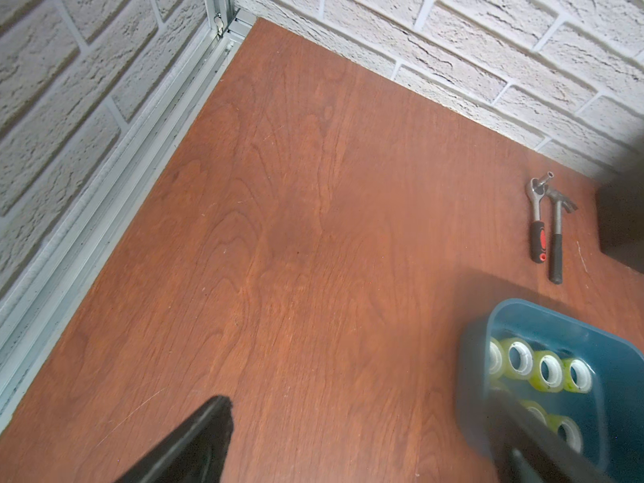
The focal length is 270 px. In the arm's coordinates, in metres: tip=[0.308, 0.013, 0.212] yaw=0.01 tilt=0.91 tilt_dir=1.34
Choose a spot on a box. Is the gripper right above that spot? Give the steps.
Box: at (633, 418)
Where the gripper would land: (303, 380)
Error right in the image ~ 0.399 m
Error up in the image ~ -0.042 m
Image right, in the arm's axes = (cos(yaw), sin(yaw)) = (cos(0.01), sin(0.01)) = (1.000, 0.010)
Image up, in the arm's axes = (-sin(yaw), cos(yaw)) = (-0.010, 1.000)
Move = error right * image right + error up * image up = 0.399 * (1.000, 0.010) + (-0.042) * (-0.010, 1.000) = (0.399, -0.038) m
Goal = tip + move = (0.308, 0.013) + (0.399, -0.038) = (0.707, -0.025) m
Length of the move = sqrt(0.399**2 + (-0.038)**2) = 0.401 m
Lined up (within 0.02 m)? 0.401 >= 0.02, so no
